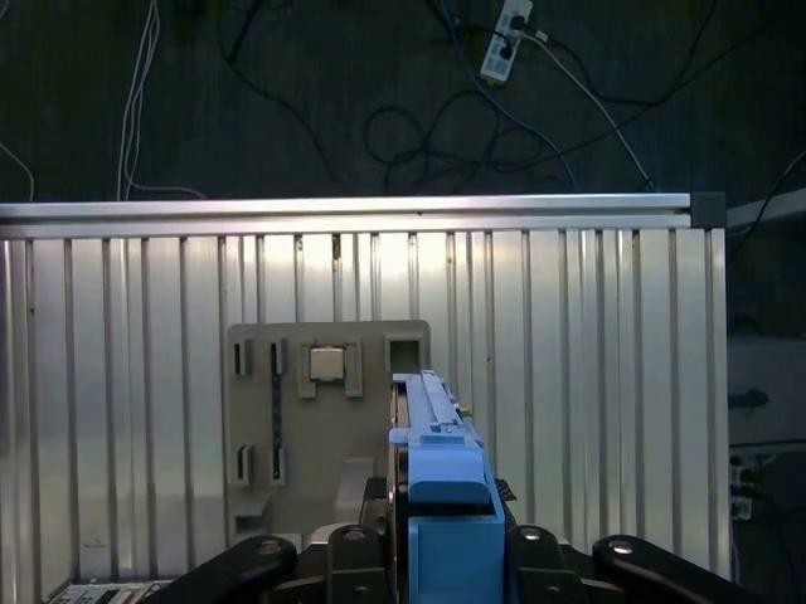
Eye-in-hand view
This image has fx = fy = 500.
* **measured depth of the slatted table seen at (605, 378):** 53.1 centimetres
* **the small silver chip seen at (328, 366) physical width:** 3.3 centimetres
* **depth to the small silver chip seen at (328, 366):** 50.2 centimetres
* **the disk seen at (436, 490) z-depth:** 11.3 centimetres
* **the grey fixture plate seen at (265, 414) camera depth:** 51.3 centimetres
